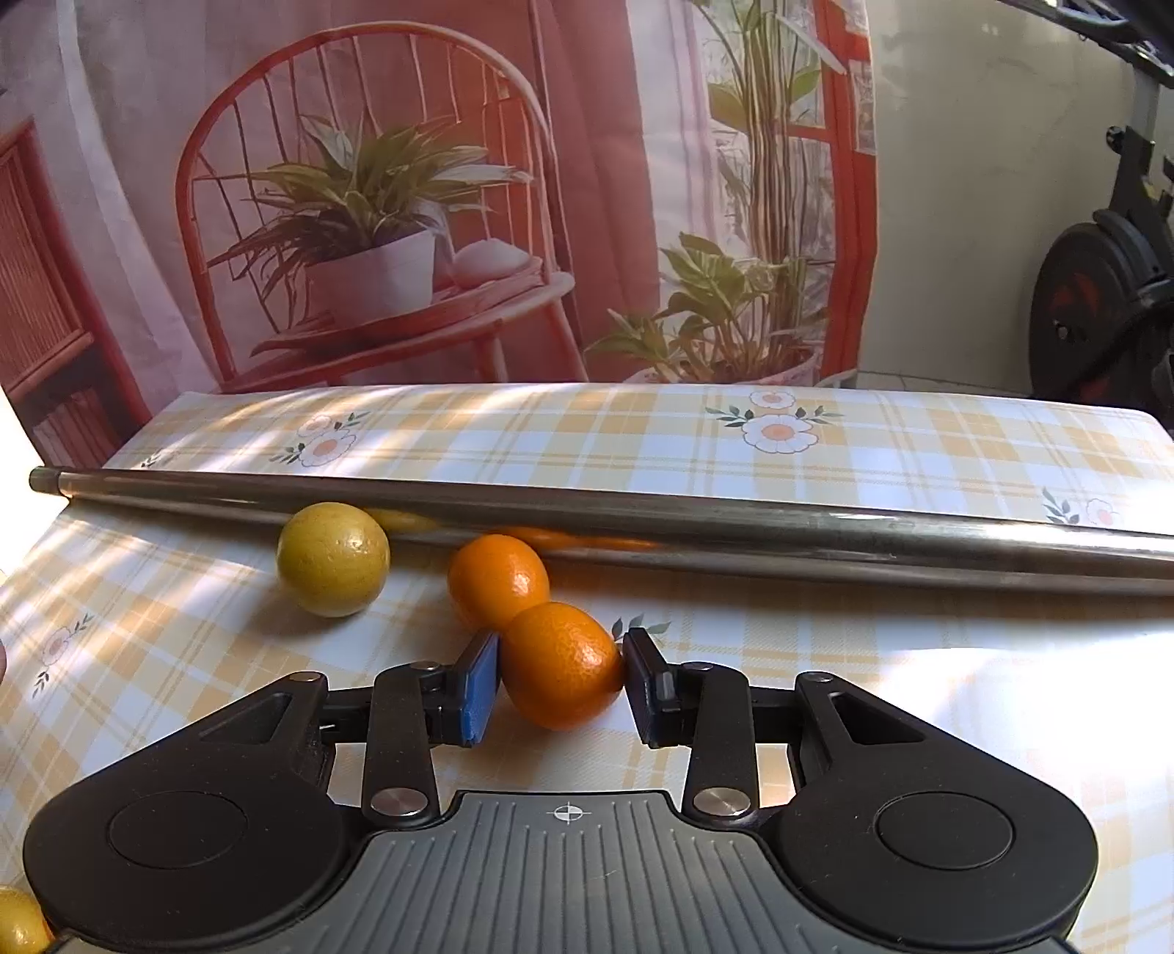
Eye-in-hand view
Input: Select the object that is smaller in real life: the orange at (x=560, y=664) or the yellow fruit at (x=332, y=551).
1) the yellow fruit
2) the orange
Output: 2)
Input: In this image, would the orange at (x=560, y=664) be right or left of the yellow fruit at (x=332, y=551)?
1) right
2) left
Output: 1)
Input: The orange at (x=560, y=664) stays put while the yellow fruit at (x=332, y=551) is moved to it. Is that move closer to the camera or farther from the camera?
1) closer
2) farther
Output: 1)
